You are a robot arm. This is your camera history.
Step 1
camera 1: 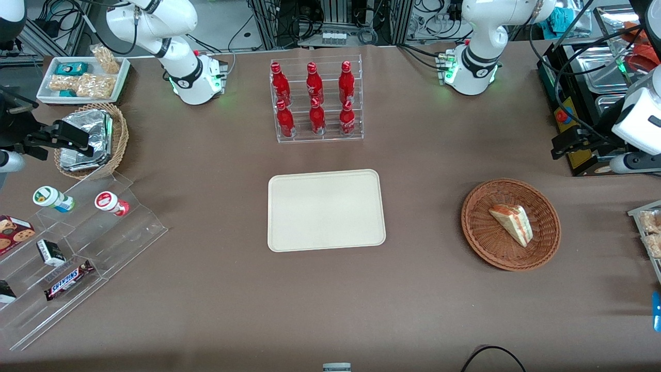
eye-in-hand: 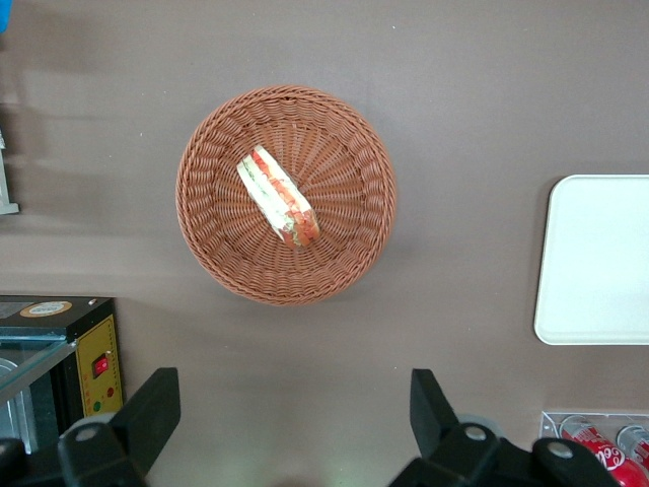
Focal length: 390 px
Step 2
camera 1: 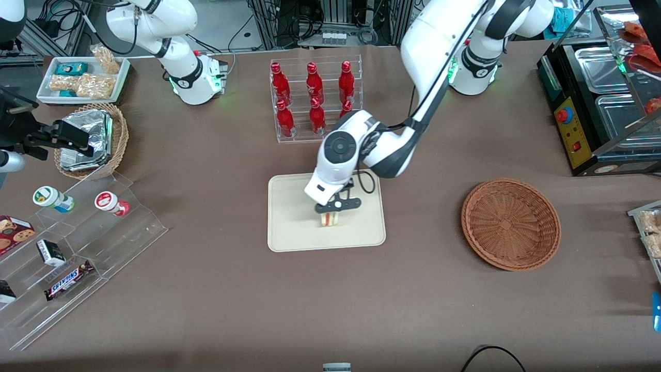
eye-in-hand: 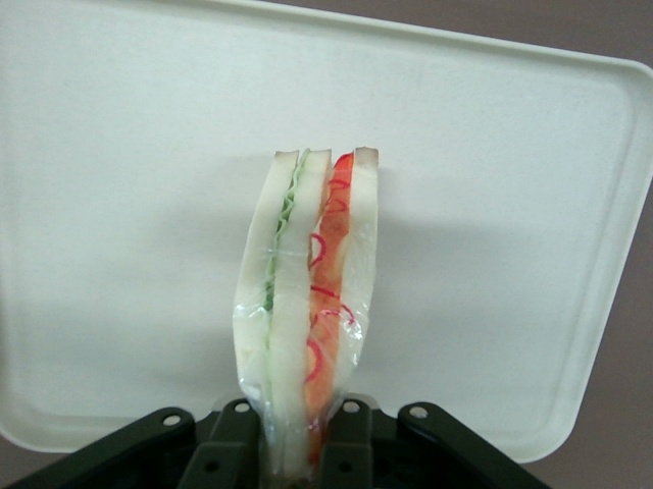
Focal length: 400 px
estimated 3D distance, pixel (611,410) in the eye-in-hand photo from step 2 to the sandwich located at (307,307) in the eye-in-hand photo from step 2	284 mm
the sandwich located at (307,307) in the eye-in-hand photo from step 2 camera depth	119 mm
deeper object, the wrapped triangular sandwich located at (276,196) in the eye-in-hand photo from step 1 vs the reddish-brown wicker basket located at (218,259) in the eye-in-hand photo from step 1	the reddish-brown wicker basket
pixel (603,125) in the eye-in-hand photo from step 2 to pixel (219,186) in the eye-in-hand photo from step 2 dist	224 mm
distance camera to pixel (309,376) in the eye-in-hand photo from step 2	111 mm
